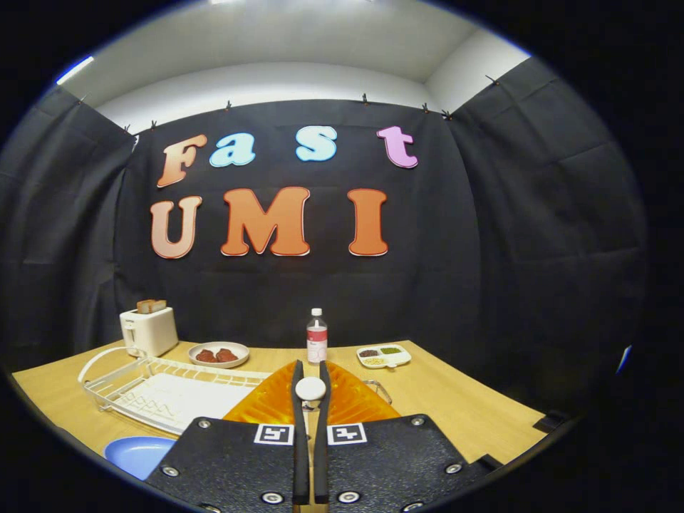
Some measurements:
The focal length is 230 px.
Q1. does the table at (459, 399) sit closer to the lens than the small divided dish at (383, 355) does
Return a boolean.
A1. true

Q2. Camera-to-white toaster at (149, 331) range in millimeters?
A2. 465 mm

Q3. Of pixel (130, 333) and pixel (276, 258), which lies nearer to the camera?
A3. pixel (130, 333)

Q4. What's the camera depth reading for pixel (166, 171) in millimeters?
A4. 823 mm

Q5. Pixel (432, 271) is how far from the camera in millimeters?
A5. 900 mm

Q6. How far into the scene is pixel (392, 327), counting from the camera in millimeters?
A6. 871 mm

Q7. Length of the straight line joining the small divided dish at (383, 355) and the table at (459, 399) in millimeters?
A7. 321 mm

